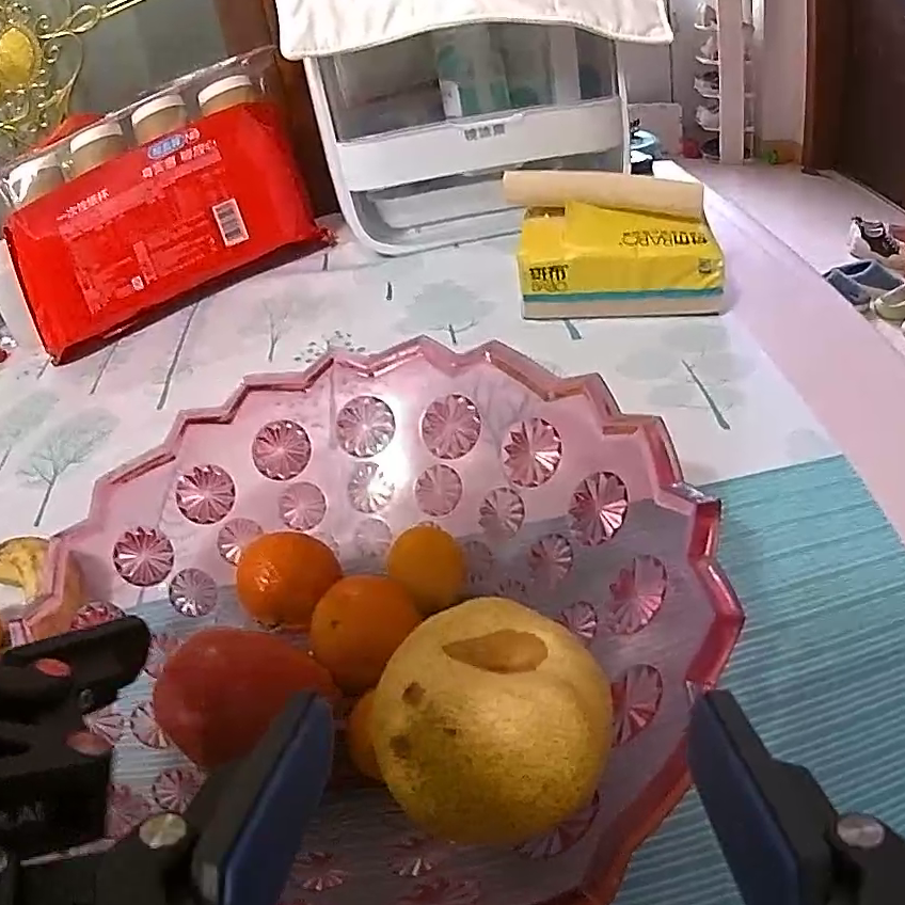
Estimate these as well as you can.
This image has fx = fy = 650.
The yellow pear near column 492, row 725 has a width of 6cm.
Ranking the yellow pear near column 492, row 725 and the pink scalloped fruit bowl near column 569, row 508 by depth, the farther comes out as the pink scalloped fruit bowl.
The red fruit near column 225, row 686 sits 19cm from the camera.
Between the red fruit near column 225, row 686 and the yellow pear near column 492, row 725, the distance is 10cm.
